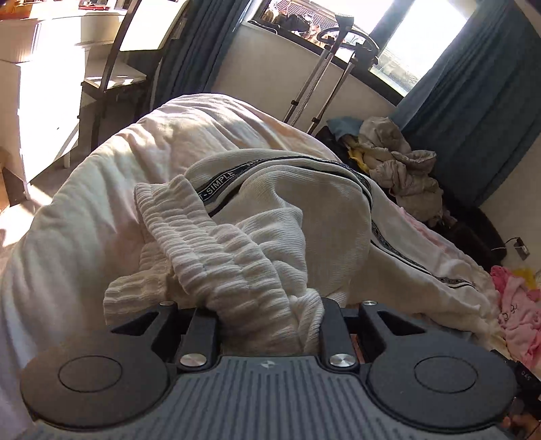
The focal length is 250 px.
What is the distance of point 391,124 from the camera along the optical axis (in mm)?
1276

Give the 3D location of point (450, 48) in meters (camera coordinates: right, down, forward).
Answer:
(1.207, -1.165, 1.015)

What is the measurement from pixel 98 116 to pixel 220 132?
3.184 feet

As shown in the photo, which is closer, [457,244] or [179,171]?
[179,171]

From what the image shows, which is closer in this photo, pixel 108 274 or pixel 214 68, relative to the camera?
pixel 108 274

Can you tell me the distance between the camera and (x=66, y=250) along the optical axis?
0.153 m

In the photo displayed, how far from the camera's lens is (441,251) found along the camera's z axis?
584mm

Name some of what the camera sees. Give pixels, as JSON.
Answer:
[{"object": "cream trousers", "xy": [304, 210]}]

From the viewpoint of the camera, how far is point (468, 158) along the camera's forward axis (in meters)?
1.458

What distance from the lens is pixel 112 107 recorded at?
4.473 ft

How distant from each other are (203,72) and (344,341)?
1727 mm

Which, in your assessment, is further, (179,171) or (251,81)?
(251,81)

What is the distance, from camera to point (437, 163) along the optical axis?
1529 millimetres

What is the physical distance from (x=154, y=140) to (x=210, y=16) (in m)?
1.459

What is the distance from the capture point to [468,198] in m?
1.678

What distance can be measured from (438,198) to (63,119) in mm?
1934

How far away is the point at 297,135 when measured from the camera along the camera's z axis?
500mm

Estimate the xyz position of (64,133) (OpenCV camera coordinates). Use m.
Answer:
(-0.846, -0.386, 0.749)
